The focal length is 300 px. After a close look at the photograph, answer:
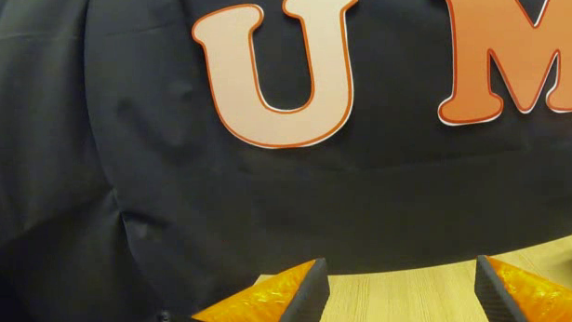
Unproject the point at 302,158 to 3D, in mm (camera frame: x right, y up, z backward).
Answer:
(29, 5, -527)

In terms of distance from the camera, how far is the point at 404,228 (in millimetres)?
531

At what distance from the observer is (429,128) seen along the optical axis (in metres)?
0.439

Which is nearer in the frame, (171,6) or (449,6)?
(449,6)

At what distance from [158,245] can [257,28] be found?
52.8cm

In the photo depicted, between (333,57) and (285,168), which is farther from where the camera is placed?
(285,168)

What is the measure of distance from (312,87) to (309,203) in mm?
244

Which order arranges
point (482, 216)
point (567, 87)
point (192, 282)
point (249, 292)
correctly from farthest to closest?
1. point (192, 282)
2. point (482, 216)
3. point (567, 87)
4. point (249, 292)

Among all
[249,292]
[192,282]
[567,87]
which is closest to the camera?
[249,292]

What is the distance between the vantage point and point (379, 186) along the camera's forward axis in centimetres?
50.7

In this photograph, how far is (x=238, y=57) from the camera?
1.633 feet

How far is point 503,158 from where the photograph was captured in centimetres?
41.8

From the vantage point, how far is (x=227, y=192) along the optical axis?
60.4 cm

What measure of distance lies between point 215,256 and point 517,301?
658mm

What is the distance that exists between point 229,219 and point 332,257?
0.236 m

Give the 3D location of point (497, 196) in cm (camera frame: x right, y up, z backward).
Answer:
(38.4, -8.7, -45.0)

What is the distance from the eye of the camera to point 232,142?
0.563 metres

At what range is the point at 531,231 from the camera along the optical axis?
0.457 meters

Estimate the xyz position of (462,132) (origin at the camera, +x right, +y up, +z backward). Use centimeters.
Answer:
(28.8, 5.1, -42.4)

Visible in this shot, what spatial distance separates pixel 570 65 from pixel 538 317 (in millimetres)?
528

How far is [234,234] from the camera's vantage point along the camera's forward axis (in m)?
0.638

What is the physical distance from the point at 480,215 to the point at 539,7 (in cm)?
46.2

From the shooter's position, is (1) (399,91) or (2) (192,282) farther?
(2) (192,282)
